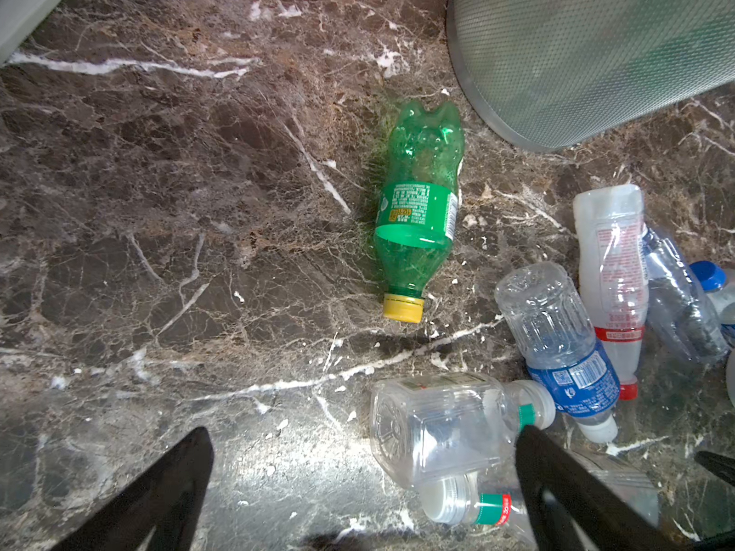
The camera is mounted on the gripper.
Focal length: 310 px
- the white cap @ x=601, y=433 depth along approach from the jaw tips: 0.125 m
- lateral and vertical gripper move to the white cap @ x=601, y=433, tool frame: right 0.223 m and down 0.168 m
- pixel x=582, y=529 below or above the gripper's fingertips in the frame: below
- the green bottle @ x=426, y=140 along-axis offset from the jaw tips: 0.182 m
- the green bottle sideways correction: right 0.052 m
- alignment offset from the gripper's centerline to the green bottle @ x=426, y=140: right 0.052 m and up 0.063 m
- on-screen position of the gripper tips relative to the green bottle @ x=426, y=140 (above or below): below
